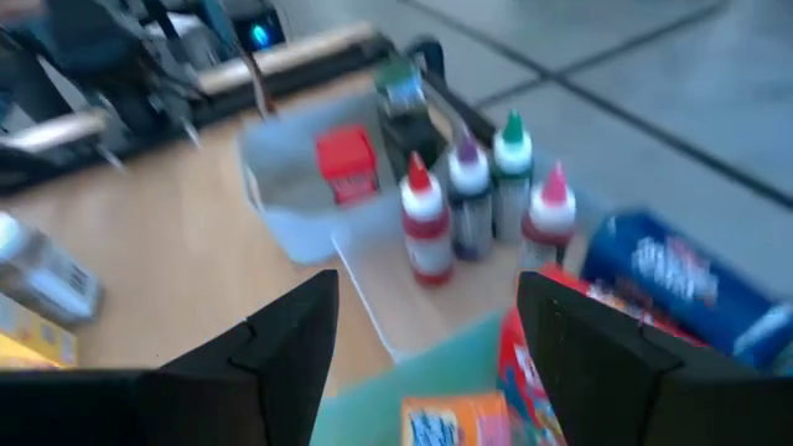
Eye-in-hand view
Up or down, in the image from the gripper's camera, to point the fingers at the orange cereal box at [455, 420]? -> down
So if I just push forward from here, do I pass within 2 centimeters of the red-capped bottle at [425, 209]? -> no
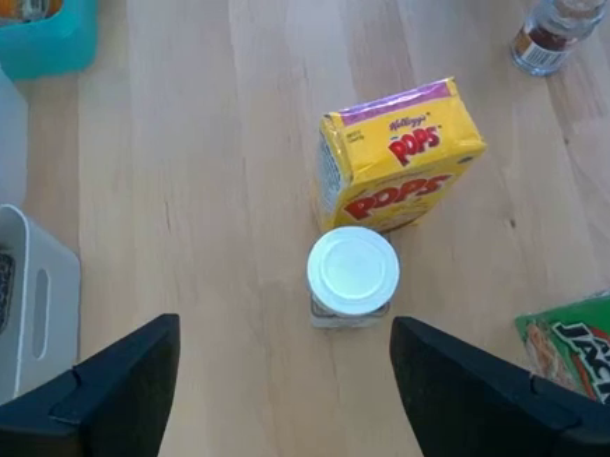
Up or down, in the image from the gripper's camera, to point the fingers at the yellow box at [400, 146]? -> up
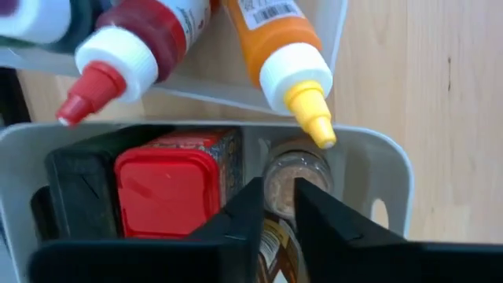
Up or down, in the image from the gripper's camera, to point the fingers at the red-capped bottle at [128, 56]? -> up
